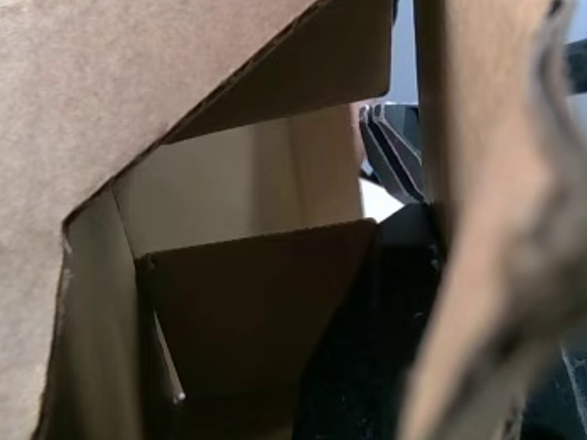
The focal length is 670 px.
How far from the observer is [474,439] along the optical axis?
5.7 cm

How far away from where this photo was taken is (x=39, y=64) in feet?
0.184

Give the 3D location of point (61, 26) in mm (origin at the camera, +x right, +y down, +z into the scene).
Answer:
(-19, -16, 57)

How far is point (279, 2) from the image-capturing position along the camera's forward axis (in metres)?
0.054

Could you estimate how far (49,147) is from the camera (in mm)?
54

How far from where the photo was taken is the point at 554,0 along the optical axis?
0.053m

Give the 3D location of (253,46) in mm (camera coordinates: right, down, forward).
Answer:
(-3, -14, 53)

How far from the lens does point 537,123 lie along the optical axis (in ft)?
0.185

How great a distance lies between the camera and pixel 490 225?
0.059 metres

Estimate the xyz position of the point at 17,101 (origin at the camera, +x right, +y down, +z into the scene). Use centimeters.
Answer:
(-2.2, -1.0, 5.6)

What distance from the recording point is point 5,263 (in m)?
0.053

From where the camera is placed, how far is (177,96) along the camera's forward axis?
5.3 cm
